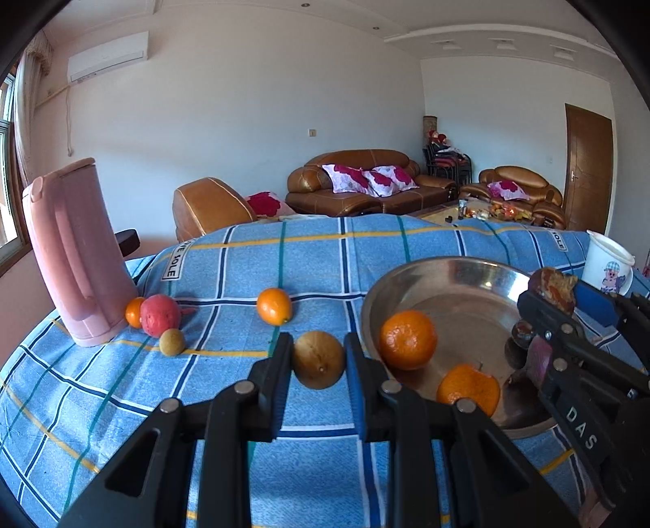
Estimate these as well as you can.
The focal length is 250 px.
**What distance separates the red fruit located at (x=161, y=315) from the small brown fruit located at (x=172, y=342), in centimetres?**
3.8

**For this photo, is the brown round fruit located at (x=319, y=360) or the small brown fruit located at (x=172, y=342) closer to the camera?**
brown round fruit

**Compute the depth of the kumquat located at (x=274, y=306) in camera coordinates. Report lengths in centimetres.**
24.3

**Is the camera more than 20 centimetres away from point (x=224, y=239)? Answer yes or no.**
Yes.

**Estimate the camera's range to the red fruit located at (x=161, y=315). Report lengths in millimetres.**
226

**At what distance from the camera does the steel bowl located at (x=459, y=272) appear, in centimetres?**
26.5

